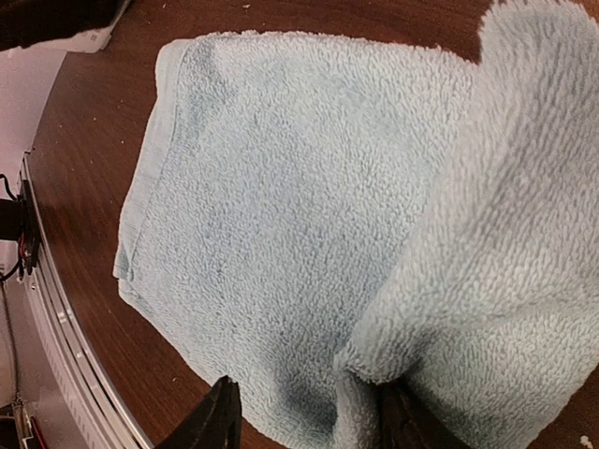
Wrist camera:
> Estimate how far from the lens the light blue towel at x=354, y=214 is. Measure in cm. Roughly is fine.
10
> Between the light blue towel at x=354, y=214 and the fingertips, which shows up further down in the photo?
the fingertips
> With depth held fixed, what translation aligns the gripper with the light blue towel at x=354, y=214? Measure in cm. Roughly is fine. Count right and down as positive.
[1, -5]
